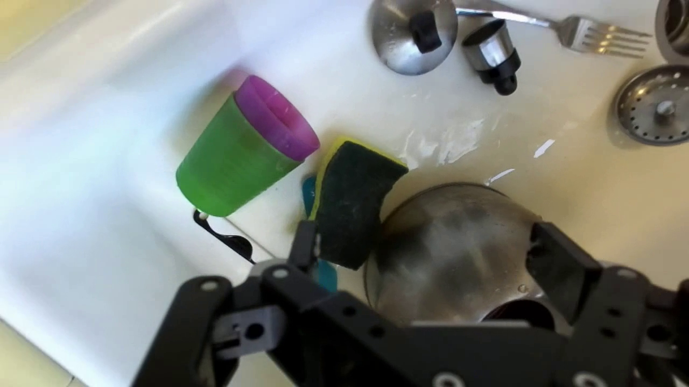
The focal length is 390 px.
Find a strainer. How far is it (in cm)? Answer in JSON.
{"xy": [654, 105], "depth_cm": 38.0}
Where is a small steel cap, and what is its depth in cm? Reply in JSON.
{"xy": [490, 49], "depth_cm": 33.1}
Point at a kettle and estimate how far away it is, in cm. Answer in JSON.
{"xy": [457, 242], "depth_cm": 33.5}
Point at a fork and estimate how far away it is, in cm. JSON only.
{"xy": [597, 36], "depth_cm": 36.7}
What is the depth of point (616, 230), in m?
0.443
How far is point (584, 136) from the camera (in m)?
0.403
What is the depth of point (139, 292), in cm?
28.6
